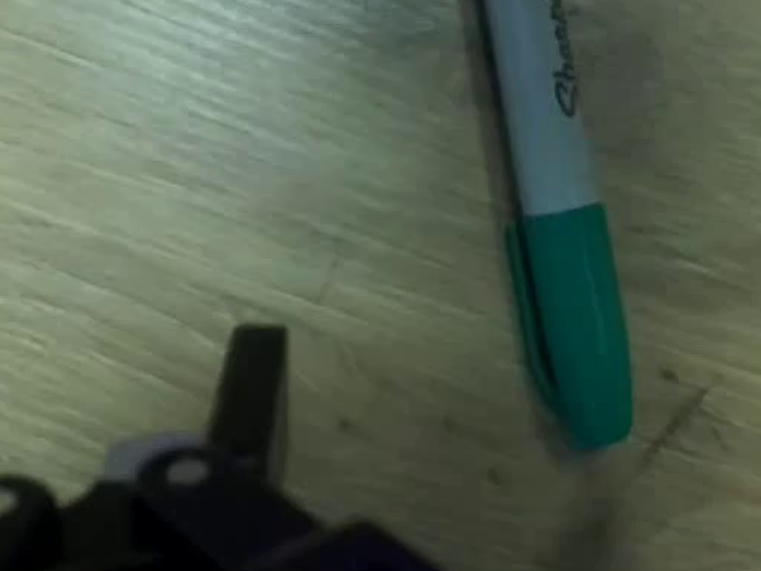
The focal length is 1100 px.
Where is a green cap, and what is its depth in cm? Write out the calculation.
Location: (577, 322)
Edges: (553, 214), (594, 449)
Span in pixels = √((594 − 553)² + (449 − 214)²) = 239 px
Physical span ≈ 5.3 cm
Distance = focal length × physical span ÷ span in pixels = 1100 × 5.3 ÷ 239 = 24.4 cm
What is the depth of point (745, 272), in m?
0.254
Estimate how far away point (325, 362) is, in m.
0.249
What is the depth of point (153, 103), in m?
0.243
